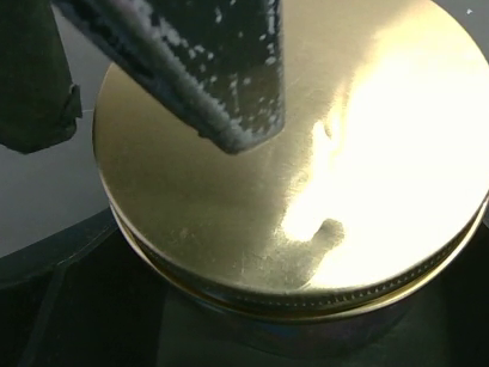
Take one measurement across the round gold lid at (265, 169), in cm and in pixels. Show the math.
Real size ≈ 7.7 cm
Opposite edges: (138, 243), (476, 47)
Apparent size = √((476 - 138)² + (243 - 47)²) = 391 px
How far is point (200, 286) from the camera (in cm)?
7.9
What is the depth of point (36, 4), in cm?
8.3
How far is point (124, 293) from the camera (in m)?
0.107
